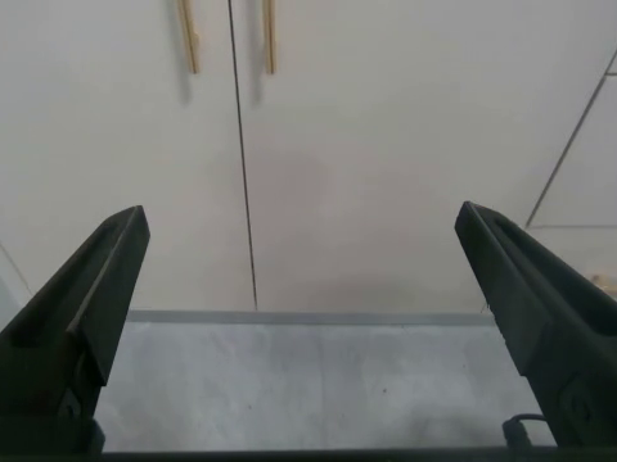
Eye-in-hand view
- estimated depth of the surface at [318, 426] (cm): 71.4
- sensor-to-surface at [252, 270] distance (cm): 67.4
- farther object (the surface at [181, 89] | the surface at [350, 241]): surface at [350, 241]
